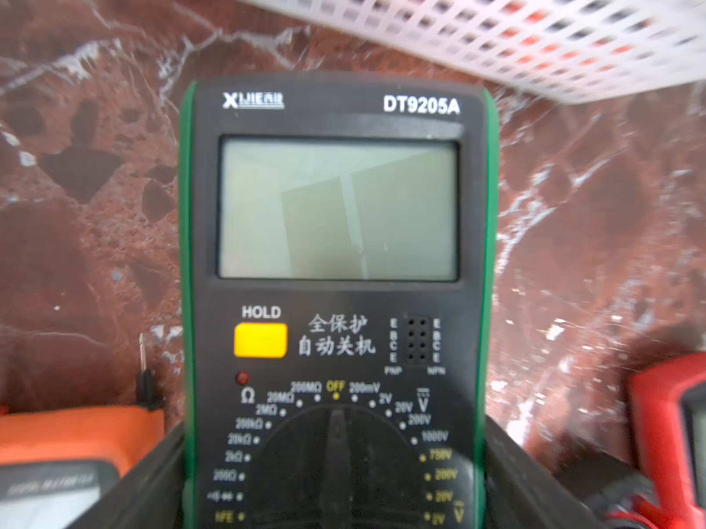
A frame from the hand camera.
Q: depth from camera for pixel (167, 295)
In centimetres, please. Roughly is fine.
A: about 14 cm
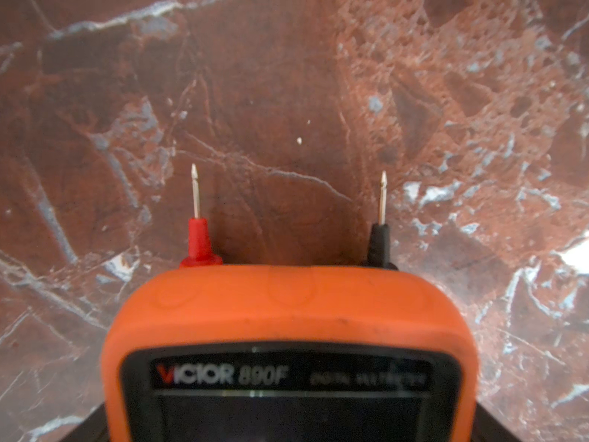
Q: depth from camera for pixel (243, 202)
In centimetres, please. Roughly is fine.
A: about 9 cm
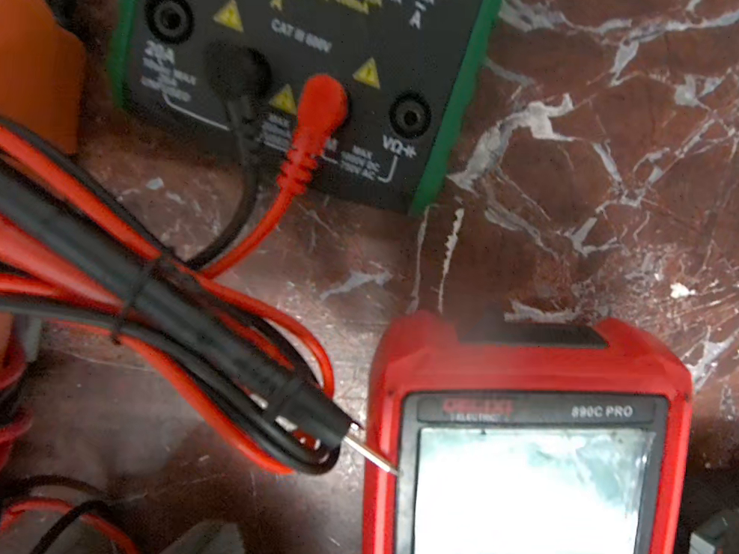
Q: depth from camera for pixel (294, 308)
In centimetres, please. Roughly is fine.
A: about 16 cm
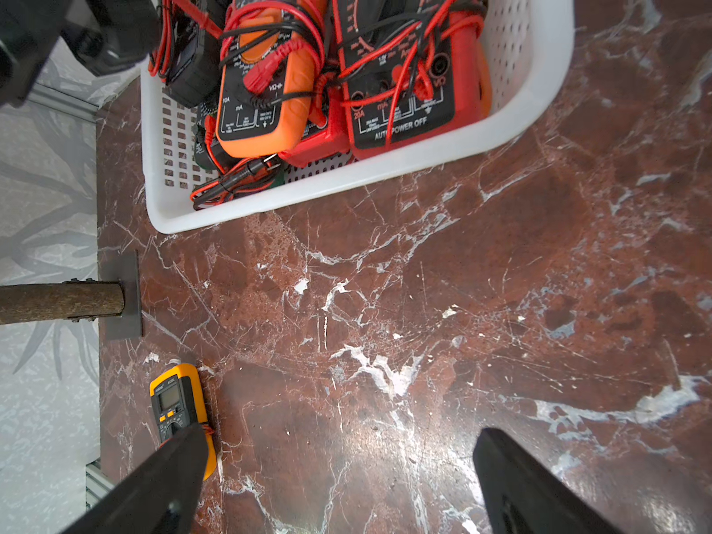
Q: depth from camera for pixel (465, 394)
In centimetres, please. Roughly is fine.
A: about 25 cm
